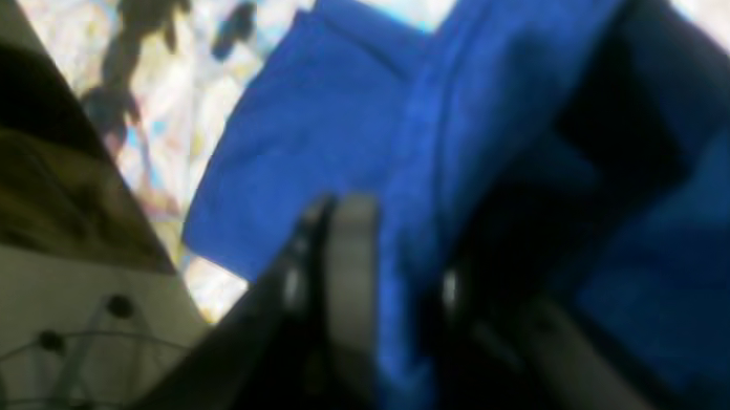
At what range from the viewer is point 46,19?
467 millimetres

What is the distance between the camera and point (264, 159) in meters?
0.27

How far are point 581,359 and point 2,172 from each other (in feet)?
2.89

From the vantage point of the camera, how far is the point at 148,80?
38.0cm

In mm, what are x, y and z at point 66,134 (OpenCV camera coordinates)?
(-422, -96, 851)

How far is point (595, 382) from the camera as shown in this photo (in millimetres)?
68

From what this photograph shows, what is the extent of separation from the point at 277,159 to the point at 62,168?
2.267 feet

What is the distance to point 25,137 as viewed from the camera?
819 mm

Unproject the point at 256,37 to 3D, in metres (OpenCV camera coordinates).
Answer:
(-0.058, -0.090, 0.326)

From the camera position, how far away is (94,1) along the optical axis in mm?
430

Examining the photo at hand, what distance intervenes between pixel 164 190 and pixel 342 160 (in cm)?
16.1

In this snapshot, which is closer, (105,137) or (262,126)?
(262,126)

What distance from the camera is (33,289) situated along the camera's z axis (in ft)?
5.79

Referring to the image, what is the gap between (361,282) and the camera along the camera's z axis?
0.09 metres

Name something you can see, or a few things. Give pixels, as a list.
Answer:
- T-shirt (695, 202)
